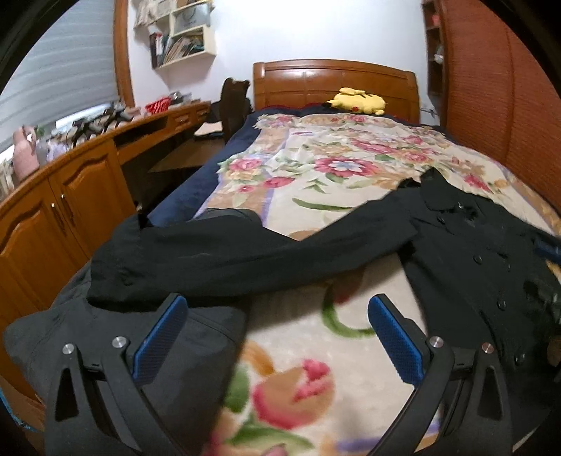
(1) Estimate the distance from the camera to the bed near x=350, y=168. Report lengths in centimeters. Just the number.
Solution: 58.3
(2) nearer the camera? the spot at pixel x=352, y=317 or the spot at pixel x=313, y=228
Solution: spot at pixel x=352, y=317
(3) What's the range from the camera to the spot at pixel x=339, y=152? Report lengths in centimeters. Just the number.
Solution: 73.0
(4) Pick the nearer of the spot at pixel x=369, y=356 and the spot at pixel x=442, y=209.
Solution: spot at pixel x=369, y=356
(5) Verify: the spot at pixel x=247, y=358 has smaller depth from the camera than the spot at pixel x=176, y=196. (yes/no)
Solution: Yes
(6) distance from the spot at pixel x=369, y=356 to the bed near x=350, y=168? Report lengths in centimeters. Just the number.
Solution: 52.3
